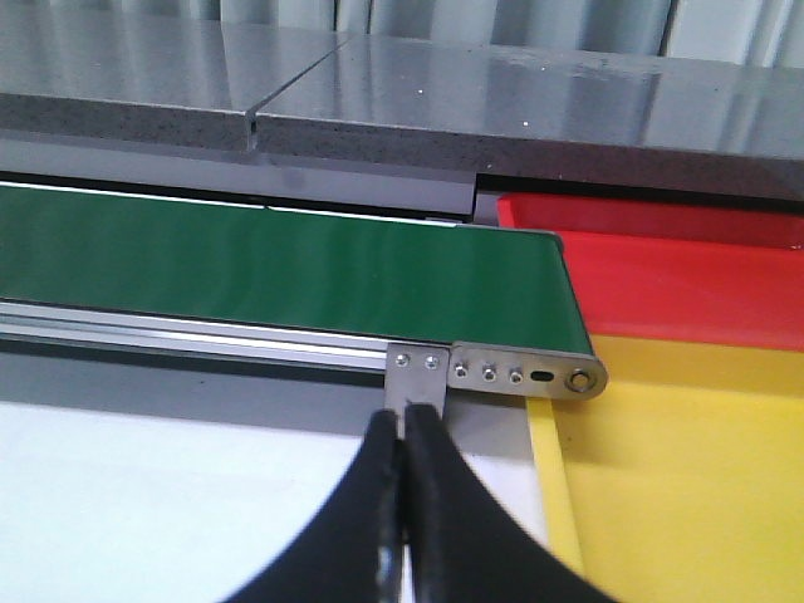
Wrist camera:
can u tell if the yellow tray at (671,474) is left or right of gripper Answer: right
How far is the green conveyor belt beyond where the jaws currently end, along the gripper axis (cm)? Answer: 25.8
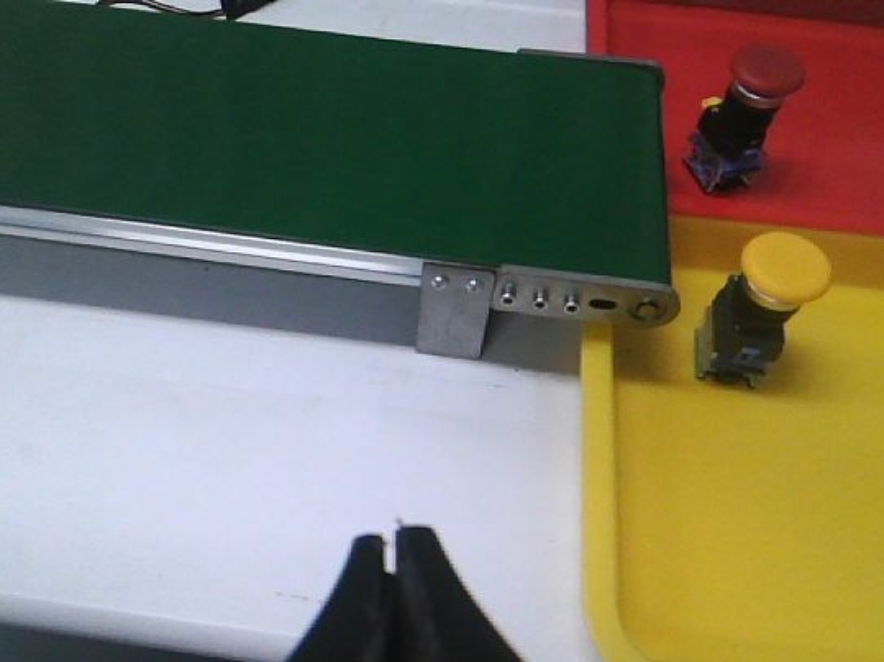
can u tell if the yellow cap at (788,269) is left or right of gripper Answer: right
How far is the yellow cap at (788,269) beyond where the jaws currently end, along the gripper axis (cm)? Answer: 24.3
